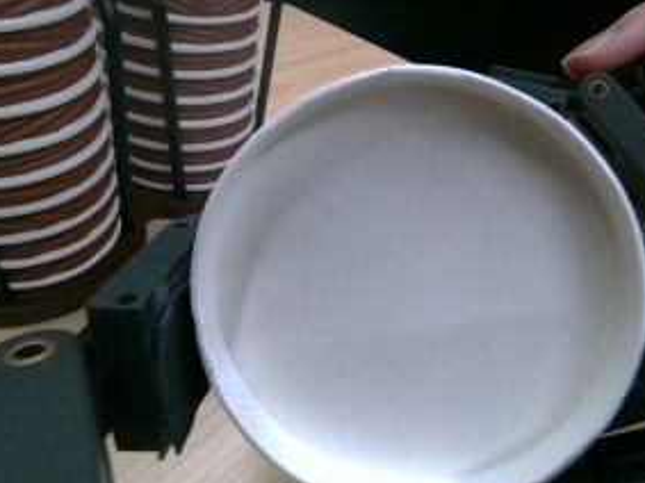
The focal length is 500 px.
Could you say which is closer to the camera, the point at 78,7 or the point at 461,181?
the point at 461,181

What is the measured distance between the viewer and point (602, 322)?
0.074 meters

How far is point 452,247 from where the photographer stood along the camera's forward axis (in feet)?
0.262

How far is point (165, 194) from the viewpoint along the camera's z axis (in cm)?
29.1

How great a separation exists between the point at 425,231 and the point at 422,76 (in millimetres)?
24

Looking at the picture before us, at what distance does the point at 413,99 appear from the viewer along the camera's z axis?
2.98 inches

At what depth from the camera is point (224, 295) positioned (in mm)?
81

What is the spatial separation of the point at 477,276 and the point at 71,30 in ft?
0.568

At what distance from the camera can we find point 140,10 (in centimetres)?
22.6

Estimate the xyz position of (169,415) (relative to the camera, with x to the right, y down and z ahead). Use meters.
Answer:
(-0.023, 0.026, 0.077)

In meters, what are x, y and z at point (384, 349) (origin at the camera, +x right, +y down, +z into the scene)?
(0.010, 0.018, 0.081)

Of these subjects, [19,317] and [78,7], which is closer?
[78,7]

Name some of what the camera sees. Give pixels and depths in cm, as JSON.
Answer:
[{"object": "cup", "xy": [413, 290], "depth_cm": 8.1}]

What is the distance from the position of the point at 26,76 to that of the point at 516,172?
16.7cm

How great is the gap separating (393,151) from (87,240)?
0.192 metres

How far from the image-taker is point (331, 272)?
0.270 ft

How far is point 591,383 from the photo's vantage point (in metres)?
0.073

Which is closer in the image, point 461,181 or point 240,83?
point 461,181
